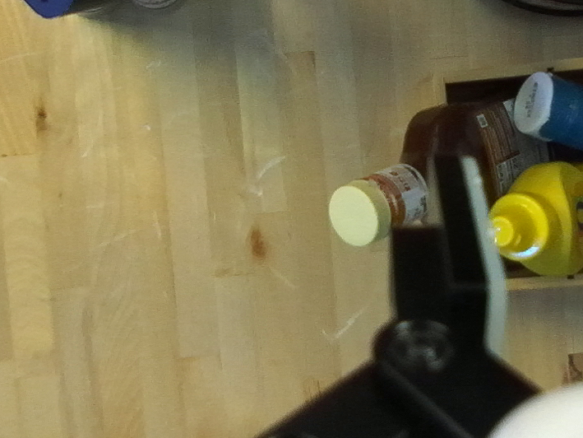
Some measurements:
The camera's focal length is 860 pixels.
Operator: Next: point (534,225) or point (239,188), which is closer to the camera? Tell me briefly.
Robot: It looks like point (534,225) is nearer.
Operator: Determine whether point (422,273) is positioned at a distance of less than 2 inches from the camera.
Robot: Nope
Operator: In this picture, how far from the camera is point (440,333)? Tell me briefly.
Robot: The camera is 4.6 inches from point (440,333).
